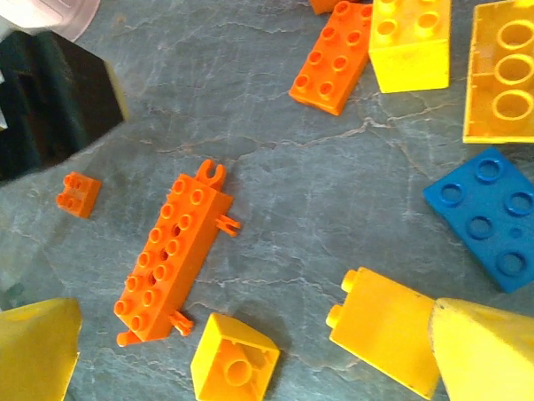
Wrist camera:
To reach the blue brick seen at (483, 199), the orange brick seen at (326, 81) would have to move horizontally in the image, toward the right.
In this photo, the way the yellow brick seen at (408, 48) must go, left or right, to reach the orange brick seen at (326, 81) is left.
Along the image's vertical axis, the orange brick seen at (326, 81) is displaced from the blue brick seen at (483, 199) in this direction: up.
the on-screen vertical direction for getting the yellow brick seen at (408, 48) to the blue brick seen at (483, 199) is down
